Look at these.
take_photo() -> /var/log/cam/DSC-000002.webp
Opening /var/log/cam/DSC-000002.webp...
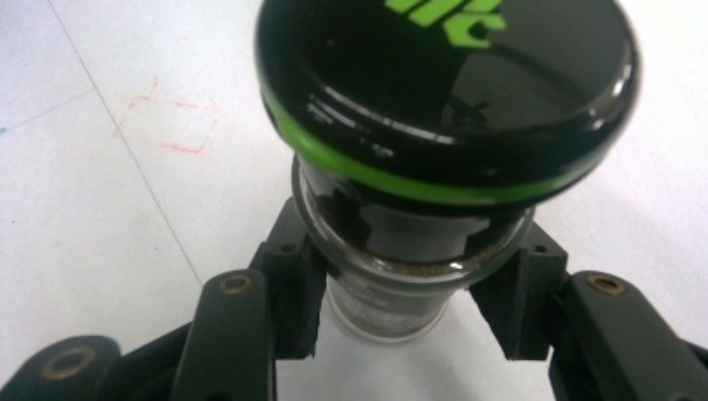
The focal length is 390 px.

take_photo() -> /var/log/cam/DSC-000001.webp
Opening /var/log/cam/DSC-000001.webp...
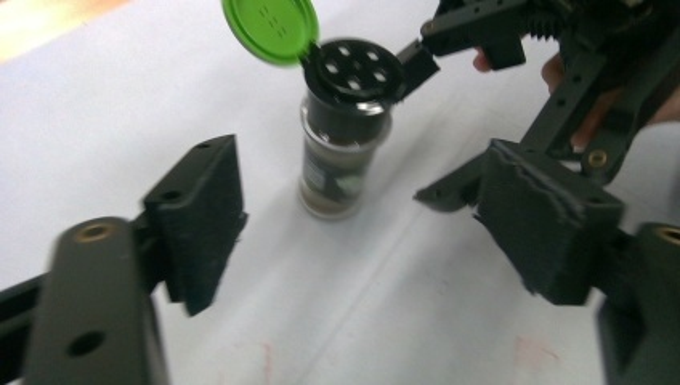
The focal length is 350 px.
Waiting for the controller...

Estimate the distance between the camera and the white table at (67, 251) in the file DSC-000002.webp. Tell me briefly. Around 147 mm.
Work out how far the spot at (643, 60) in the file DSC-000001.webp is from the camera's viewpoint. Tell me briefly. About 123 mm from the camera.
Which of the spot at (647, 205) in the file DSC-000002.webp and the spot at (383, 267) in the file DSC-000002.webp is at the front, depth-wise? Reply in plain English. The spot at (383, 267) in the file DSC-000002.webp, by the look of it.
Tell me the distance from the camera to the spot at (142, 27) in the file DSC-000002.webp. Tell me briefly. 199 mm.
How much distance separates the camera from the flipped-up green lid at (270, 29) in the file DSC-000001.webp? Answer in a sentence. The camera is 135 mm from the flipped-up green lid at (270, 29) in the file DSC-000001.webp.
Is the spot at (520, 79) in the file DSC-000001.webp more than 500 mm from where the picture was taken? No.
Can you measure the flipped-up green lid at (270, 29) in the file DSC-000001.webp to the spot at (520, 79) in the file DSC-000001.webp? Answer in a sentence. They're about 257 mm apart.
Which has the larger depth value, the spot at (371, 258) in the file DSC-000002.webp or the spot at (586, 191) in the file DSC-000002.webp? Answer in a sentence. My answer is the spot at (586, 191) in the file DSC-000002.webp.
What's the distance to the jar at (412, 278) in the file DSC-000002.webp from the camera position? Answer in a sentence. It's about 65 mm away.
